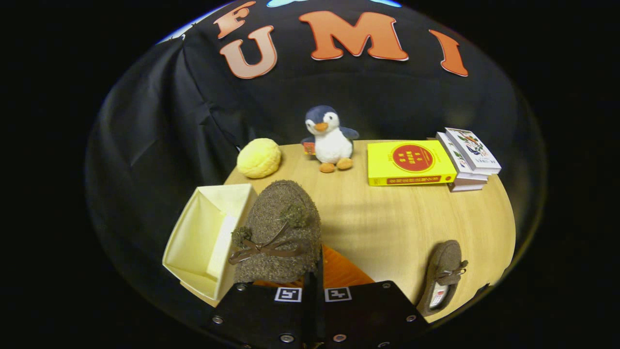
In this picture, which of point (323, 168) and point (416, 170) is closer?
point (416, 170)

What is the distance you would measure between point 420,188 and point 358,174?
0.198m

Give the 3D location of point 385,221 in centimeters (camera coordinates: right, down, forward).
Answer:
(17.2, 11.4, 34.9)

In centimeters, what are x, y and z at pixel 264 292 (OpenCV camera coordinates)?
(-2.7, 6.7, 6.1)

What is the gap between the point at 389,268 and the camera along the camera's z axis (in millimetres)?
264

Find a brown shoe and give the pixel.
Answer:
[278,233]

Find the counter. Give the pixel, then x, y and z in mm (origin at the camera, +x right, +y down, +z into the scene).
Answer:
(388,218), at (181, 106, 353)

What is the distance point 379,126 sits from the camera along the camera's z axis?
1.996ft

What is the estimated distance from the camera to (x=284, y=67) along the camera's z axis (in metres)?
0.489

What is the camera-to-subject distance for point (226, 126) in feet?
2.685

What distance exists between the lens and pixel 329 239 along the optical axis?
34.8cm

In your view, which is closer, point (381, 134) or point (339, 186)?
point (339, 186)

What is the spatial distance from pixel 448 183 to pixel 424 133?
322 mm

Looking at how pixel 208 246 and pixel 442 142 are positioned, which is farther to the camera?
pixel 442 142

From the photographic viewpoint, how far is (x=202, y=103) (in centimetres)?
66.1

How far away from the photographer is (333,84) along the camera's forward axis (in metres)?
0.512

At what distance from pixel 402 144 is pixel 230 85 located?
879 mm

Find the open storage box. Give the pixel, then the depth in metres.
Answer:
(193, 242), 0.292 metres

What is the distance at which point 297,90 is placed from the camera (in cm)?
57.8

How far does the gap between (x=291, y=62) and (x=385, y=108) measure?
0.440 m
